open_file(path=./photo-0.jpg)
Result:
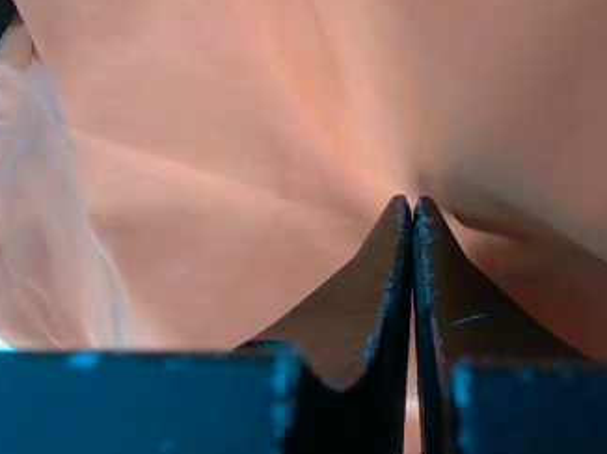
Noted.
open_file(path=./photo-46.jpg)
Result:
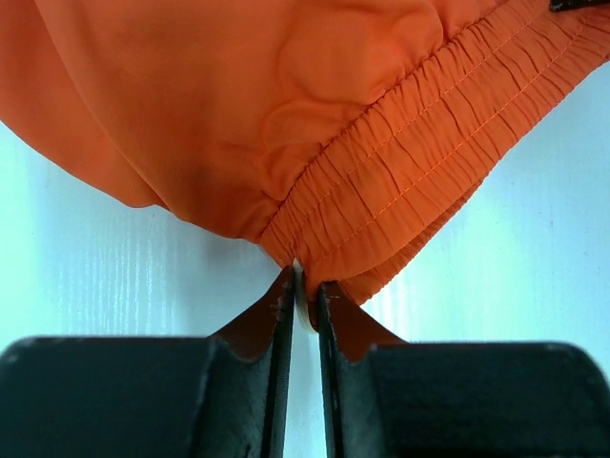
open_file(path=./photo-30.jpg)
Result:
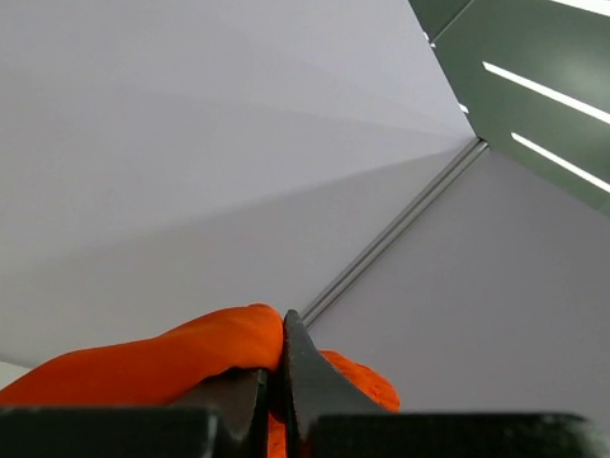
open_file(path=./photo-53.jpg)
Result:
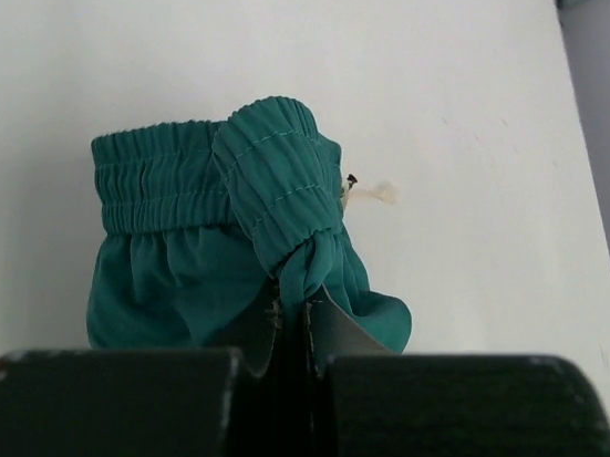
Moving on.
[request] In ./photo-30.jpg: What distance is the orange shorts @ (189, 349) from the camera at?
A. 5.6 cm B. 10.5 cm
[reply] B
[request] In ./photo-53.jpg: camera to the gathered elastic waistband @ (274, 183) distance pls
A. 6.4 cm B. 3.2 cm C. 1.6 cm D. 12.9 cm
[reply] D
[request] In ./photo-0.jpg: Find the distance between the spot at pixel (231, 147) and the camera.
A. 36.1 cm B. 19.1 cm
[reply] B
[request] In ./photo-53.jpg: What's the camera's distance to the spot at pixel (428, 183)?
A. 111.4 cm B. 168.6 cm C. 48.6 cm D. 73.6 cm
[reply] C
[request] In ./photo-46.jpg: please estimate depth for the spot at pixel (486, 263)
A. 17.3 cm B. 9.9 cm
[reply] A
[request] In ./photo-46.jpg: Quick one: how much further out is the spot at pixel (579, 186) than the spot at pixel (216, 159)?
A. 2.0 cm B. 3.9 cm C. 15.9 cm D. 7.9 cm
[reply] B
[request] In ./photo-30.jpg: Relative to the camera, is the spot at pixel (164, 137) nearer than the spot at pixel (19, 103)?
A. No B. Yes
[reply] A
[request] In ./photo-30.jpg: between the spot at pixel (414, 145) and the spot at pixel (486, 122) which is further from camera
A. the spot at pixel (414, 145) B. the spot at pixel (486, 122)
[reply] B
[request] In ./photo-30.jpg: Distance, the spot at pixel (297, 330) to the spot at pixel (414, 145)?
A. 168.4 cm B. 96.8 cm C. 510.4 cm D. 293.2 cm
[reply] B
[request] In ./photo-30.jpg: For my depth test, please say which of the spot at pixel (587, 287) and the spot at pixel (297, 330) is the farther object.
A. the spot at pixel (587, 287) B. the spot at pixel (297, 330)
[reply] A
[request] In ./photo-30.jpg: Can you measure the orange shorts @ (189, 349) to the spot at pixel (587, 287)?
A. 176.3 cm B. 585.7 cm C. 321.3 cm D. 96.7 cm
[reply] D
